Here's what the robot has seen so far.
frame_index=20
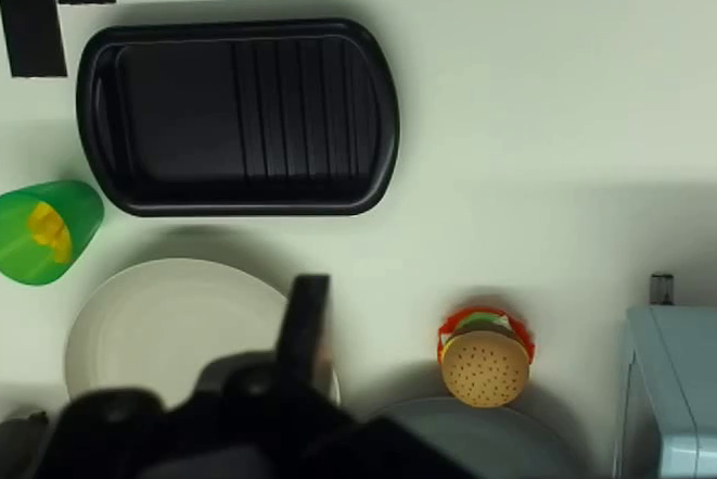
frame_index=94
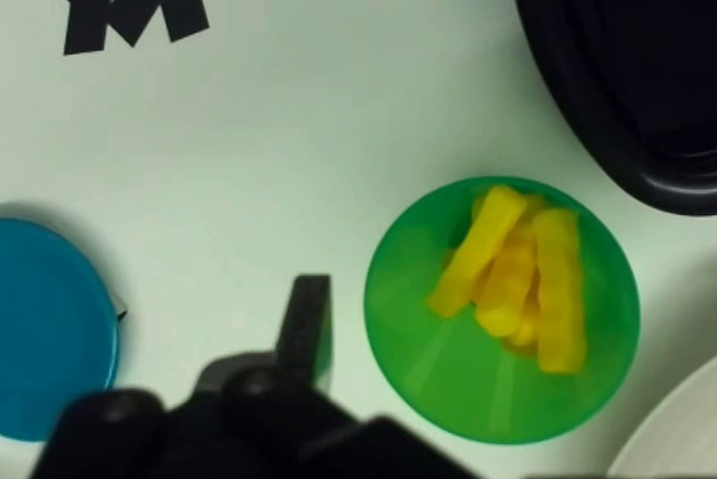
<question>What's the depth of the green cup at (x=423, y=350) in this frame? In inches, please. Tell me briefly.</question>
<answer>The green cup at (x=423, y=350) has a depth from the camera of 10 inches.</answer>
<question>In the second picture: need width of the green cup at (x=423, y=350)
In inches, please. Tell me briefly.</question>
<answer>A grasp on the green cup at (x=423, y=350) requires a jaw opening of about 3 inches.</answer>
